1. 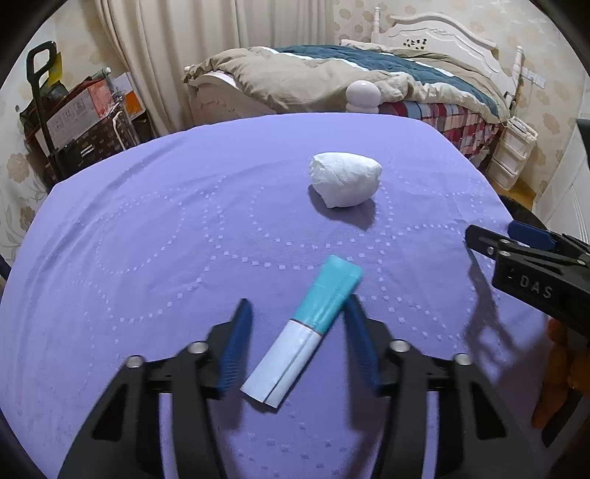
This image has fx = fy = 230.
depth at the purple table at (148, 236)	0.161 m
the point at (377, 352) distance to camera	0.074 m
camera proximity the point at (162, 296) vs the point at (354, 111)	The point at (162, 296)
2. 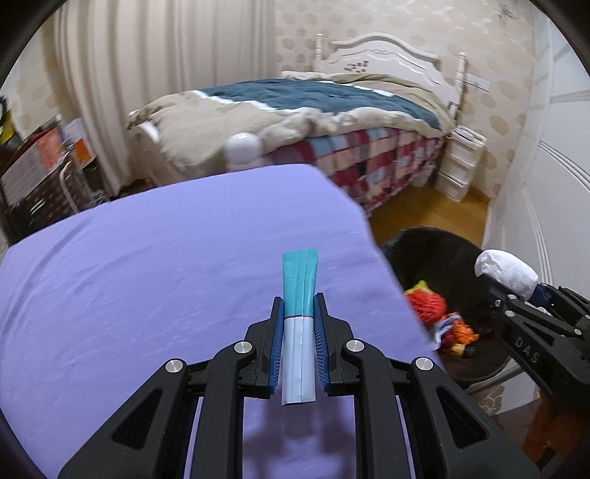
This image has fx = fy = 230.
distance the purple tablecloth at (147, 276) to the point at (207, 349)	0.101 m
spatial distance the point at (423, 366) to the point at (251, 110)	0.569 m
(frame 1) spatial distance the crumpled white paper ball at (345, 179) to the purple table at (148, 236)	0.163 m
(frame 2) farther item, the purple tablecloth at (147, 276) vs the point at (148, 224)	The point at (148, 224)
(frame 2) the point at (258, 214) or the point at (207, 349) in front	The point at (207, 349)
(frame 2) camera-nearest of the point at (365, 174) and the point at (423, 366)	The point at (423, 366)
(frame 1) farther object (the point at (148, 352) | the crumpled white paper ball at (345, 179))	The crumpled white paper ball at (345, 179)
